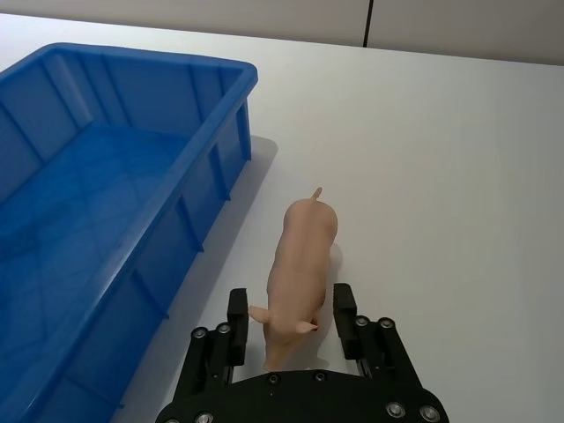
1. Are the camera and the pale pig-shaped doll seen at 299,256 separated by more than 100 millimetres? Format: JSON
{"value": true}
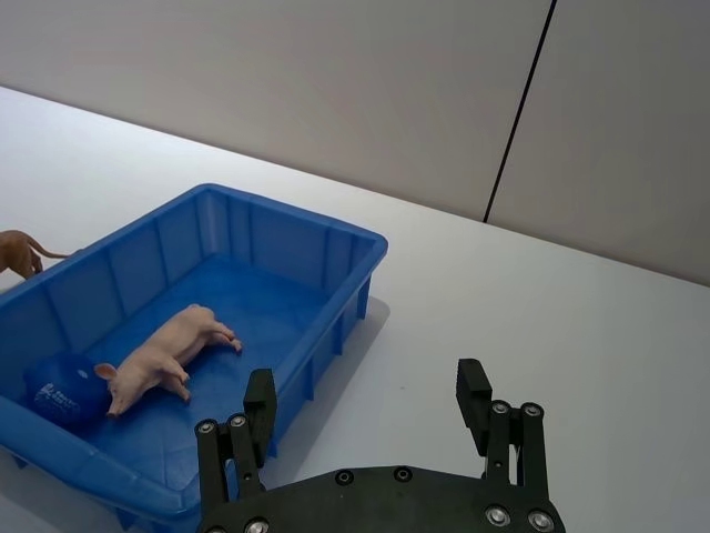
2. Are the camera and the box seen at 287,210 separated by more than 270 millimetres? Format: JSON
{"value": true}
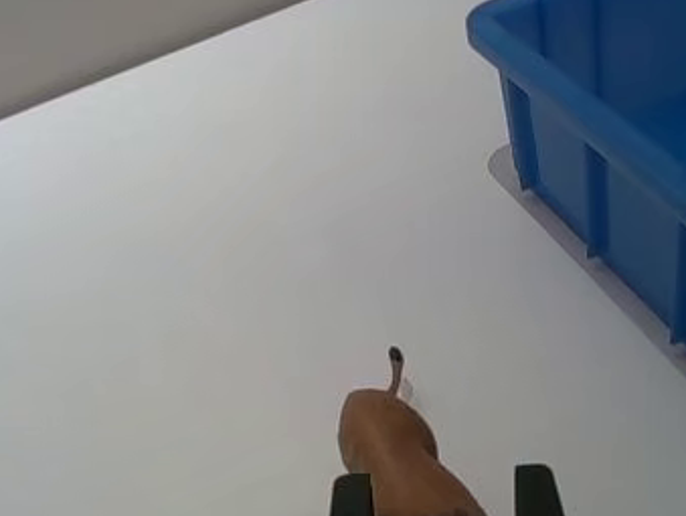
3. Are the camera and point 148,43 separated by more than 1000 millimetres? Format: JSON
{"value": false}
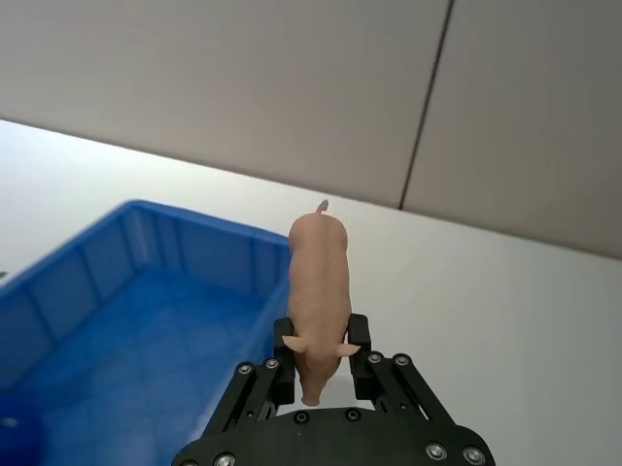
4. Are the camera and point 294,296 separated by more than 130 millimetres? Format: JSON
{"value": true}
